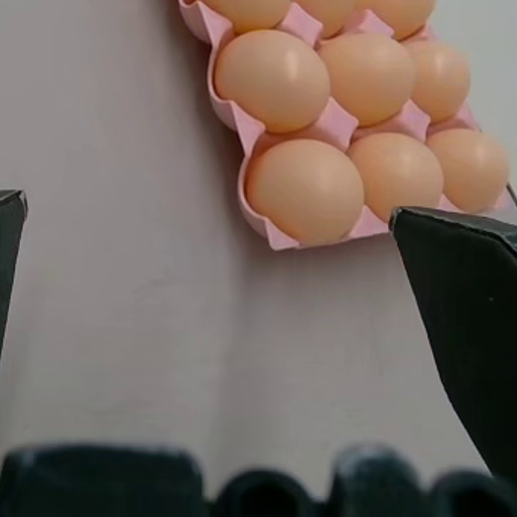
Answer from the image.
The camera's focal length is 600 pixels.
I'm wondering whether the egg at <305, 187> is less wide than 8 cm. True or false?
True.
